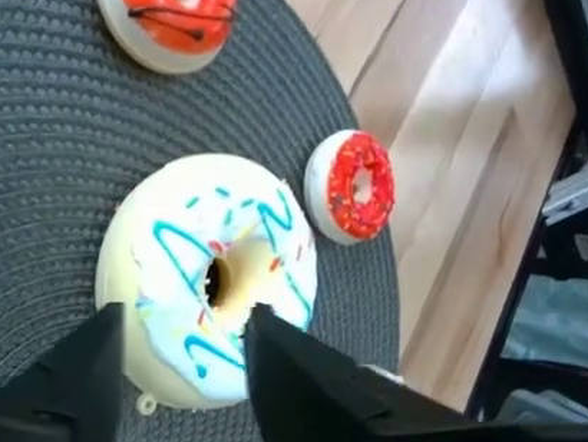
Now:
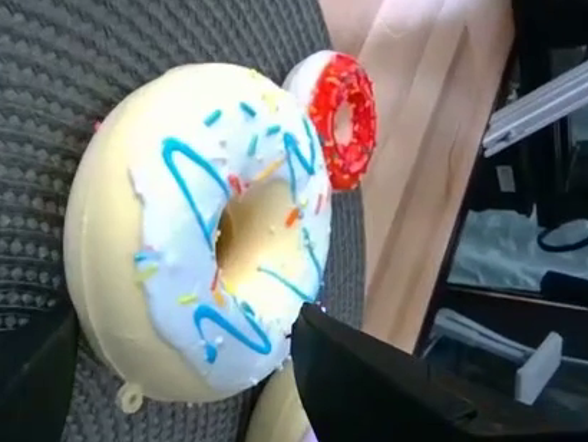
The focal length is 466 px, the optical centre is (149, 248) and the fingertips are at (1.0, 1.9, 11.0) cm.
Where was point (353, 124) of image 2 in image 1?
[372, 186]
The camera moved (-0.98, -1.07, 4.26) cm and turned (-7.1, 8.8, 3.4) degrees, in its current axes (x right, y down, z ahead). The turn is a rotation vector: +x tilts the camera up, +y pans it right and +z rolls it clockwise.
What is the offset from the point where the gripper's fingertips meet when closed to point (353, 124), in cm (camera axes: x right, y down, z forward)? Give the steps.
Same point in image 1: (372, 186)
Lens distortion: small
With the camera's turn undone = (372, 186) rotated by (7.1, -8.8, -3.4) degrees = (288, 121)
Shift in x = 288 − 353 = -65 px
Pixels from centre = 288 − 149 = 139 px
Depth = (focal length × move right − pixels from centre × move ahead) ÷ shift = (466 × (-0.98) − 139 × 4.26) ÷ (-65) = (-456.68 − 592.14) ÷ (-65) = -1048.82 ÷ (-65) = 16.1 cm
Right of the camera = (x − centre x) × depth ÷ focal length = (353 − 149) × 16.1 ÷ 466 = 7.0 cm
Down from the camera = (y − centre y) × depth ÷ focal length = (124 − 248) × 16.1 ÷ 466 = -4.3 cm
From the fingertips = (right, down, depth) − fingertips = (7.0, -4.3, 16.1) − (1.0, 1.9, 11.0) = (6.0, -6.2, 5.1) cm
Between the fingers? no
